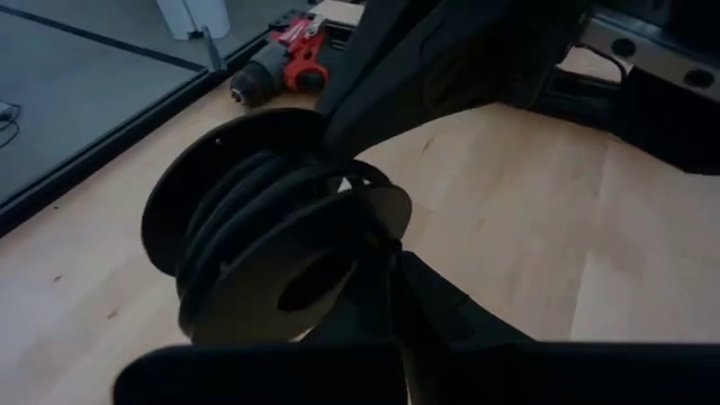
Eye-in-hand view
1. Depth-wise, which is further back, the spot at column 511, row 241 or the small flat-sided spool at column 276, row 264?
the spot at column 511, row 241
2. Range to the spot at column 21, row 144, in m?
1.652 meters
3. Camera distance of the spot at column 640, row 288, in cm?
28.2 centimeters
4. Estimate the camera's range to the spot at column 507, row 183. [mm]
360 millimeters
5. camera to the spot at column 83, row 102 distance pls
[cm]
184.9 centimeters
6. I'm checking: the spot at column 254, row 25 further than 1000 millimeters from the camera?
yes
